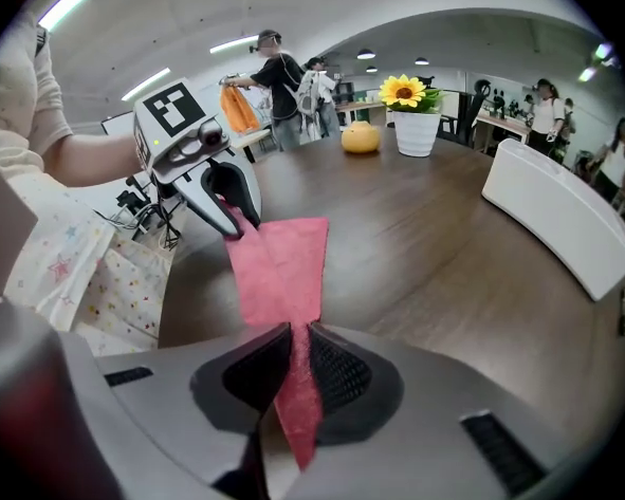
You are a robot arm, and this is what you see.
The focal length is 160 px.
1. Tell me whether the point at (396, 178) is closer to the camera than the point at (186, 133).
No.
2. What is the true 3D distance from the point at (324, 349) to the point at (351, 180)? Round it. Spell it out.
Eleven inches.
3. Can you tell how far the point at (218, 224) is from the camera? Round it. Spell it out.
Seven inches.
